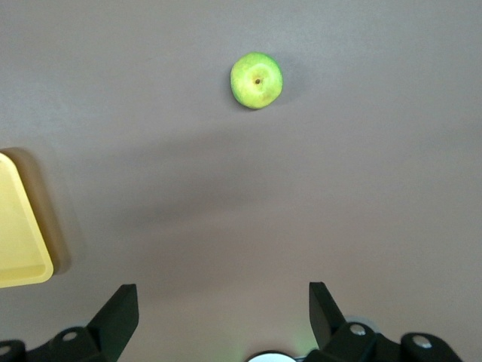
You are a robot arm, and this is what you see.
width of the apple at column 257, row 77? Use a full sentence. For the apple at column 257, row 77, the width is 7.7 centimeters.
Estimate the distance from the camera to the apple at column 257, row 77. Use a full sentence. In camera coordinates, the apple at column 257, row 77 has a depth of 42.2 centimeters.
